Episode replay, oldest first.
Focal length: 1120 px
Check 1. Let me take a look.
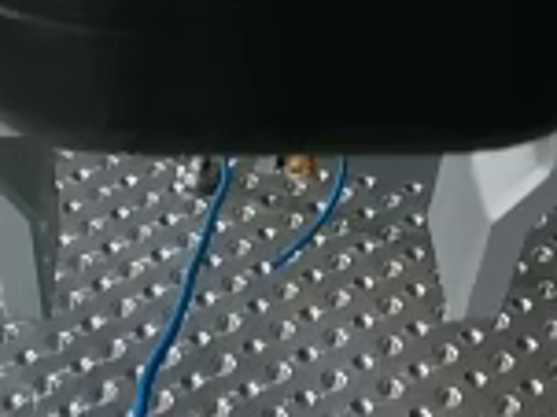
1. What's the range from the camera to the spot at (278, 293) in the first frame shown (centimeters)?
around 43.6 cm
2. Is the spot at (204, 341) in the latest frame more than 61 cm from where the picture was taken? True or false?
false
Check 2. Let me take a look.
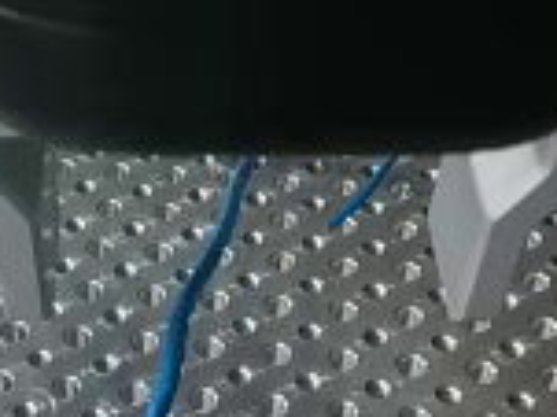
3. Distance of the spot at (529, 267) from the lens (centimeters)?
around 37.5 cm
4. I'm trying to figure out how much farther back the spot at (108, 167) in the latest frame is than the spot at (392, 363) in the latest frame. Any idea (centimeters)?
around 5.8 cm
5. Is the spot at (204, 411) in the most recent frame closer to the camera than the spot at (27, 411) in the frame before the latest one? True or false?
true
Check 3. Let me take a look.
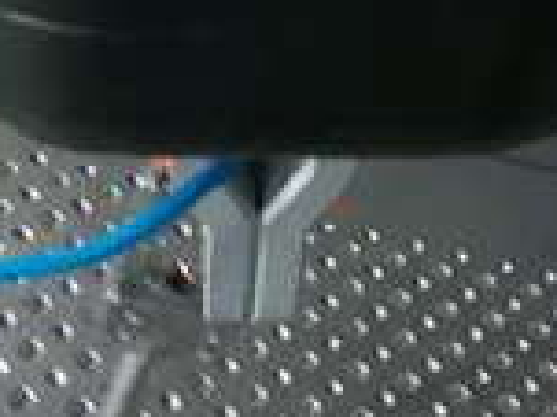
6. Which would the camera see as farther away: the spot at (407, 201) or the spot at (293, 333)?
the spot at (407, 201)
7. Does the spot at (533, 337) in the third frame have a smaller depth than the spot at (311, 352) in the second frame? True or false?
false
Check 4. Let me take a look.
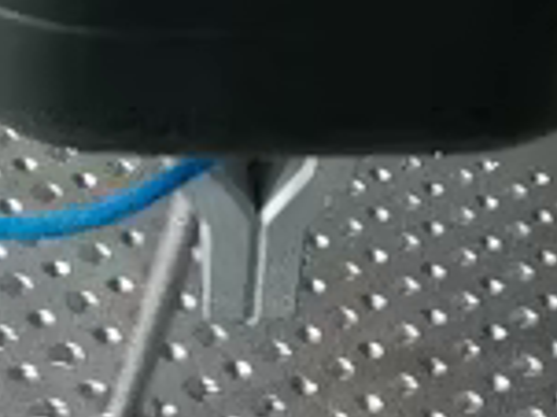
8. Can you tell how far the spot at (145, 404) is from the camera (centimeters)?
around 31.2 cm
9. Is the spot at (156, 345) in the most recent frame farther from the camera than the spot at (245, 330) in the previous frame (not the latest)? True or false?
false
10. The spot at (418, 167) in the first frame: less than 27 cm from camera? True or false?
false
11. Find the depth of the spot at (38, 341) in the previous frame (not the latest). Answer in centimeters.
around 37.7 cm
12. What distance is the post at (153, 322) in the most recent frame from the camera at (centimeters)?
around 26.5 cm
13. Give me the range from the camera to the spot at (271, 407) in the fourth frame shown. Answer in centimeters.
around 32.6 cm
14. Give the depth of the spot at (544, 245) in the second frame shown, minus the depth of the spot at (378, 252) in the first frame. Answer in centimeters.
-7.3 cm
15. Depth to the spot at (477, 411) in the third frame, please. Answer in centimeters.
around 42.5 cm
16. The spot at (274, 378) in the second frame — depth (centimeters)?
around 33.4 cm
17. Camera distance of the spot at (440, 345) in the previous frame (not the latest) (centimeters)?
around 44.0 cm
